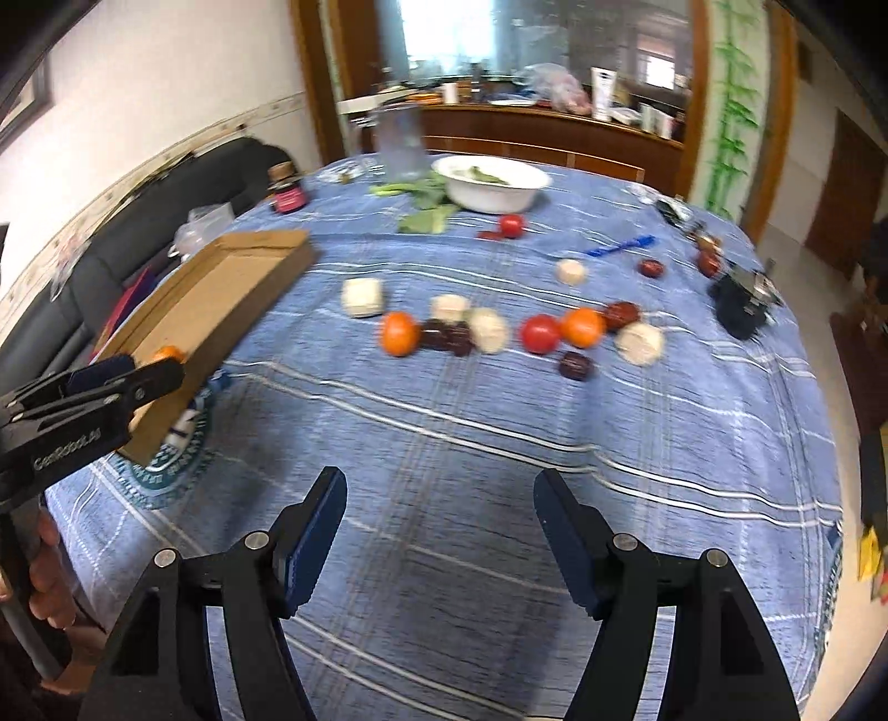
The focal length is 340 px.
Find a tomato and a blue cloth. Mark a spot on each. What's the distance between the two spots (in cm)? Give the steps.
Tomato: at (541, 336), depth ≈ 23.6 cm
Blue cloth: at (439, 609), depth ≈ 14.8 cm
Offset in the image plane ≈ 16.8 cm
Depth offset = 23.6 − 14.8 = 8.8 cm
Distance = √(offset in the image plane² + depth offset²) = √(16.8² + 8.8²) = 19.0 cm
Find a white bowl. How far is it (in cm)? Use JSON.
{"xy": [479, 196], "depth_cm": 36.9}
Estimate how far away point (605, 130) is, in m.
0.630
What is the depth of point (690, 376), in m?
0.222
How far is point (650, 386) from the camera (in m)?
0.223
